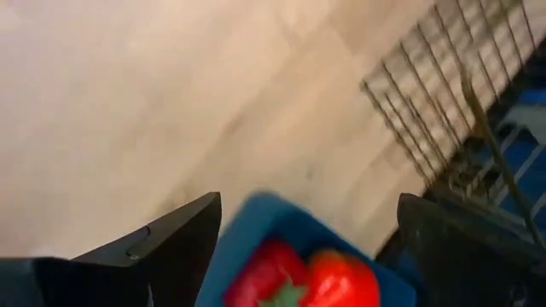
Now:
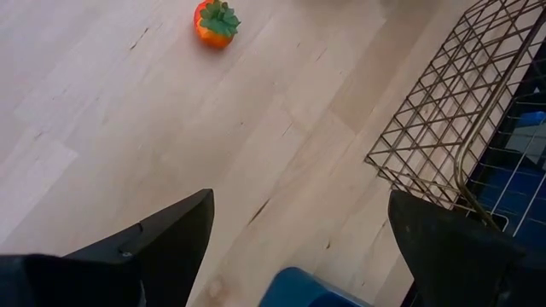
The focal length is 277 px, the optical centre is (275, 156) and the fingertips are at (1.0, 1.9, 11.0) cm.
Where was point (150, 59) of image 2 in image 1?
out of view
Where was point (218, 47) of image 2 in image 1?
out of view
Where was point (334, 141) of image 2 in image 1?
[330, 60]
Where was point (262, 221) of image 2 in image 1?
[236, 139]
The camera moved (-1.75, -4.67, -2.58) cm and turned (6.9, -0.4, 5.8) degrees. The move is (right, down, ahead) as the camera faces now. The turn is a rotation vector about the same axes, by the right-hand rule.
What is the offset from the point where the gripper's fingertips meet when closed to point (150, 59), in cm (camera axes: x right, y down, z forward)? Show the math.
In image 1: out of view, so can't triangulate
Estimated depth ≈ 21.4 cm
Right of the camera = (x - centre x) * depth / focal length = (150 - 275) * 21.4 / 277 = -9.7 cm
Down from the camera = (y - centre y) * depth / focal length = (59 - 156) * 21.4 / 277 = -7.5 cm
From the fingertips = (right, down, depth) - fingertips = (-9.7, -7.5, 21.4) - (1.0, 1.9, 11.0) = (-10.7, -9.4, 10.4) cm
If I closed now, would that point be between the fingertips? no
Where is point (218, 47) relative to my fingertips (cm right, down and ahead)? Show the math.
In image 1: out of view, so can't triangulate
Estimated depth ≈ 22.5 cm
Right of the camera = (x - centre x) * depth / focal length = (218 - 275) * 22.5 / 277 = -4.6 cm
Down from the camera = (y - centre y) * depth / focal length = (47 - 156) * 22.5 / 277 = -8.9 cm
From the fingertips = (right, down, depth) - fingertips = (-4.6, -8.9, 22.5) - (1.0, 1.9, 11.0) = (-5.6, -10.8, 11.5) cm
If I closed now, would that point be between the fingertips? no
